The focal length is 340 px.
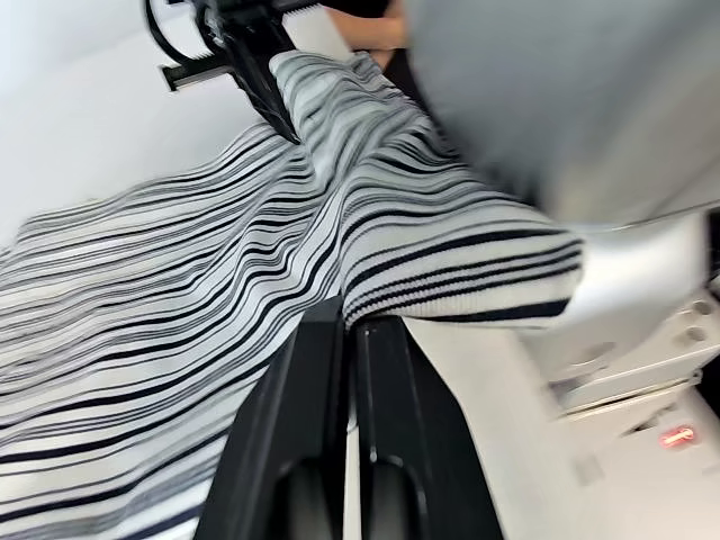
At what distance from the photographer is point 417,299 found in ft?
0.260

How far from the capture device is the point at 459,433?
2.31 inches

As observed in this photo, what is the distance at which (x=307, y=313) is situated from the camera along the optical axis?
0.255 ft

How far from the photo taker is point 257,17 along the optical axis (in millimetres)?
193

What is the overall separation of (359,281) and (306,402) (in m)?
0.031

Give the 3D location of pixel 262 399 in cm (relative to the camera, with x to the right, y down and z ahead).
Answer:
(-1.9, 2.0, 6.3)

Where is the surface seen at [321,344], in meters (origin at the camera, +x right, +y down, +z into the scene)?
(-0.009, 0.011, 0.070)

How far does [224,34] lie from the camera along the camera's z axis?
19.0 centimetres

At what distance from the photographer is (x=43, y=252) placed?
0.249 metres

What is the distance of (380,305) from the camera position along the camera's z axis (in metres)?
0.079

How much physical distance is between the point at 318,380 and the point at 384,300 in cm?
2.5

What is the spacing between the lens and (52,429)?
176mm

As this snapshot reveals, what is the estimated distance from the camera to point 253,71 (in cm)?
19.2

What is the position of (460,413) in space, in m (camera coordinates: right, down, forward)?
(0.017, 0.023, 0.062)
